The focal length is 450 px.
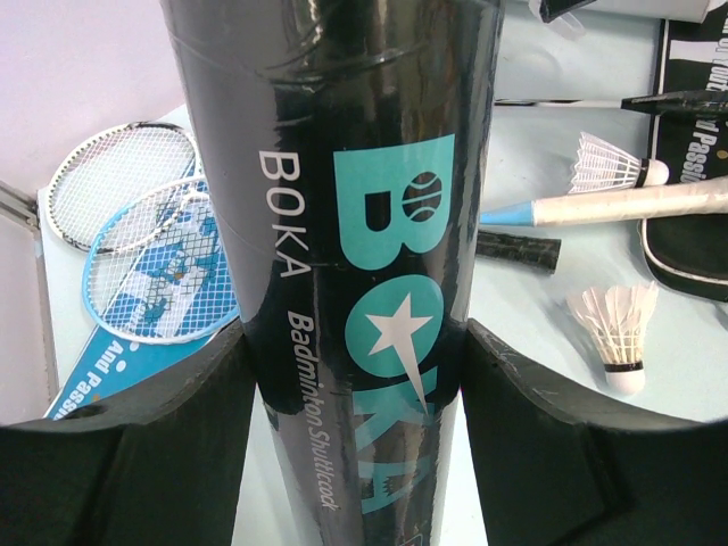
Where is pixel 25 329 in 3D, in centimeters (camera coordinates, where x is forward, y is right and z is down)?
(55.5, -43.2, 6.7)

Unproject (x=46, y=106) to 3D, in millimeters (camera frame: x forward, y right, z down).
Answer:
(566, -415, -219)

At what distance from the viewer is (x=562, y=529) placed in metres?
0.074

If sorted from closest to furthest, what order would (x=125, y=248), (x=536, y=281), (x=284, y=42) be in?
(x=284, y=42)
(x=536, y=281)
(x=125, y=248)

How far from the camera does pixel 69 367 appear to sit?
19.31 inches

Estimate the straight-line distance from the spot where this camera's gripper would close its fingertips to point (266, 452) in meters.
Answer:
0.303

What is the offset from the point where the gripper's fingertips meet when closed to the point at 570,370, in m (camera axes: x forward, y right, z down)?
(0.215, 0.169, 0.060)

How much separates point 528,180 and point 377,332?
391 mm

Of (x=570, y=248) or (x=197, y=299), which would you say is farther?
(x=197, y=299)

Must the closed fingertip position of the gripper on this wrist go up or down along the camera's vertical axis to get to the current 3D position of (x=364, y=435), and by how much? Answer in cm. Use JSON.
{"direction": "down", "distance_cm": 2.5}

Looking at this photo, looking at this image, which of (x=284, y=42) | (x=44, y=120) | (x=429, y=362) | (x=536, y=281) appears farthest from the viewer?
(x=44, y=120)

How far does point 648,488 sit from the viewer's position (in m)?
0.054

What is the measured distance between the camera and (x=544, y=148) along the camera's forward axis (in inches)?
17.79

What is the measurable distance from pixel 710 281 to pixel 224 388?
1.265ft

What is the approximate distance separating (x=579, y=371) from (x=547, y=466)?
323 millimetres

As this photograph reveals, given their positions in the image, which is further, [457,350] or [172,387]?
[457,350]

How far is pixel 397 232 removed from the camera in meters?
0.089

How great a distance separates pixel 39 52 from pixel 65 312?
0.306m

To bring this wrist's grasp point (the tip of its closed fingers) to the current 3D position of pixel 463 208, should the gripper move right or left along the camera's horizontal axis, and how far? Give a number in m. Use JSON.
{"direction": "right", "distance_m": 0.023}

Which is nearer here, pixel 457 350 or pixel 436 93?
pixel 436 93

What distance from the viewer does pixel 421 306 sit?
4.00 inches

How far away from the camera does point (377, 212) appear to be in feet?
0.282

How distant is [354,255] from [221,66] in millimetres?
42

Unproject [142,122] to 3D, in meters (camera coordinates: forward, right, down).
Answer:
(0.612, -0.313, -0.214)

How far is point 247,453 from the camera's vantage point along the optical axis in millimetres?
406

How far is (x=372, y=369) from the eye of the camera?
0.352ft

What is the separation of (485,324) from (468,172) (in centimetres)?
32.2
